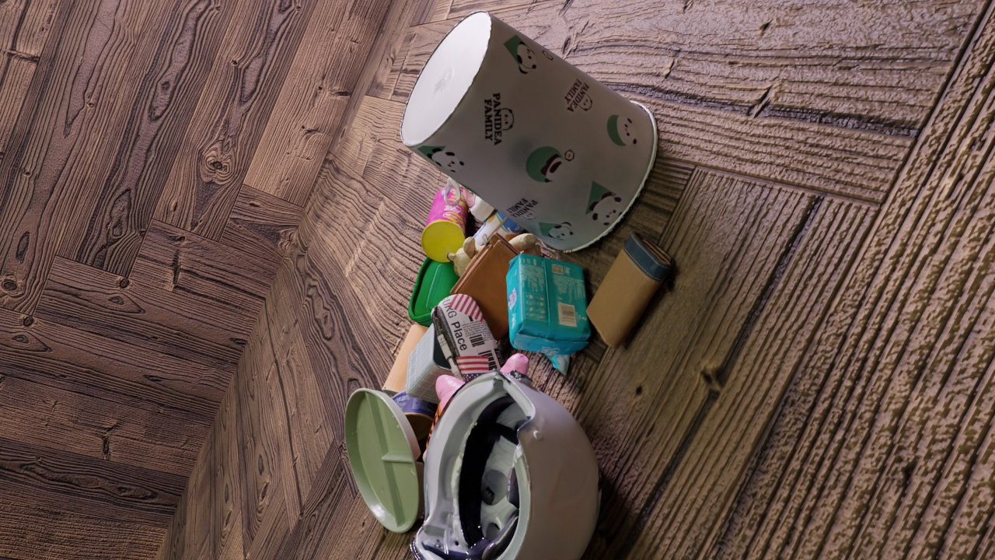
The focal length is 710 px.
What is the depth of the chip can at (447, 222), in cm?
123.8
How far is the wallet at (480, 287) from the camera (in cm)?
102.1
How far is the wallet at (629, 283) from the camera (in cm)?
80.5
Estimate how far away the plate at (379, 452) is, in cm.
111.5
